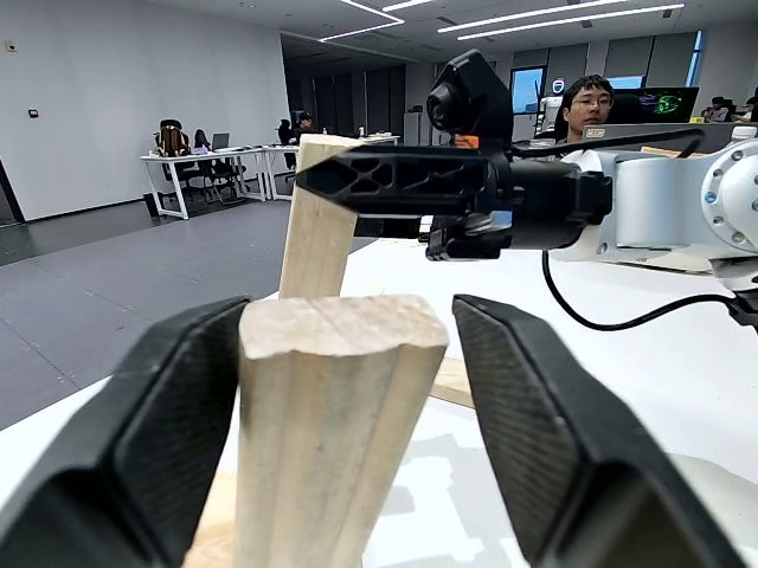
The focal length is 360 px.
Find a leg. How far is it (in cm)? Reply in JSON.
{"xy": [335, 385], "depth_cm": 7.8}
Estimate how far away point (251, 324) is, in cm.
8.0
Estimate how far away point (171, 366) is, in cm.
6.7
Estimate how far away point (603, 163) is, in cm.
19.2
